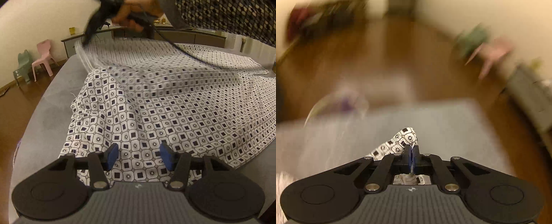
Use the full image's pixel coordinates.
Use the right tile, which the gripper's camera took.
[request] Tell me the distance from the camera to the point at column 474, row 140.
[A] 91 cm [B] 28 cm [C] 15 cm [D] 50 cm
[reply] B
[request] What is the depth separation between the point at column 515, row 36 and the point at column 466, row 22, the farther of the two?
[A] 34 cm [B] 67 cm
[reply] B
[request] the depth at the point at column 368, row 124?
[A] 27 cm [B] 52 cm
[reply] A
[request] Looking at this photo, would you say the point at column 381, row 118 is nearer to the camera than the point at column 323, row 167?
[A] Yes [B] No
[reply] B
